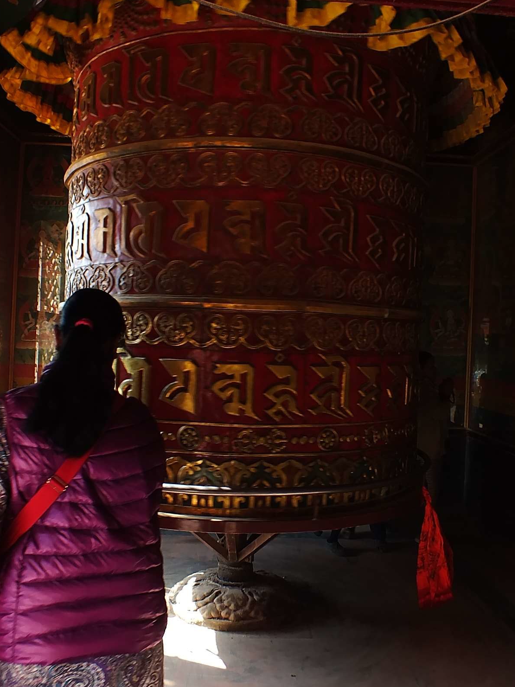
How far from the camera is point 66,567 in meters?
1.39

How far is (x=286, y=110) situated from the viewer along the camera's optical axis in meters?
2.67

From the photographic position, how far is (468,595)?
3.80m

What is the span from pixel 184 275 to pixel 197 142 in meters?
0.55

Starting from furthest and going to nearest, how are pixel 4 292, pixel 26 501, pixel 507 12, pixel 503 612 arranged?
1. pixel 4 292
2. pixel 503 612
3. pixel 507 12
4. pixel 26 501

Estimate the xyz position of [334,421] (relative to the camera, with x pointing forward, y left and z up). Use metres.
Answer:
(2.76, -0.33, -0.33)

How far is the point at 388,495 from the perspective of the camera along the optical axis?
117 inches

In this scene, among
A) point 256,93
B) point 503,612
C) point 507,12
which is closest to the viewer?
point 507,12

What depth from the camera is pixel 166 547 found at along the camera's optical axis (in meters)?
4.68

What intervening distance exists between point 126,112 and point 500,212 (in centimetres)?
329

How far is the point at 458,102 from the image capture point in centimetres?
359

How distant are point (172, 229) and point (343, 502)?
1.36m

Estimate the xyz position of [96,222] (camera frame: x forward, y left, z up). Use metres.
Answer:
(2.89, 0.72, 0.54)

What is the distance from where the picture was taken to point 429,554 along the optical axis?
10.1 feet

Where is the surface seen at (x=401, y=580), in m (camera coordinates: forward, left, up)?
(4.03, -0.89, -1.46)

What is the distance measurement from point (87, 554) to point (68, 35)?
2283mm

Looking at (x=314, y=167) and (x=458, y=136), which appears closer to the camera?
(x=314, y=167)

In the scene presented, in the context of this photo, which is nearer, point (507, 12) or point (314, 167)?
point (507, 12)

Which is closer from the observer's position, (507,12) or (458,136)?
(507,12)

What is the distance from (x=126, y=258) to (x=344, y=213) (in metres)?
0.95

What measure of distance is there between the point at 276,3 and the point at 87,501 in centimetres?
201

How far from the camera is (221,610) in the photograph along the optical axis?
341 centimetres

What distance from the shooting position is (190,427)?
2.70 m
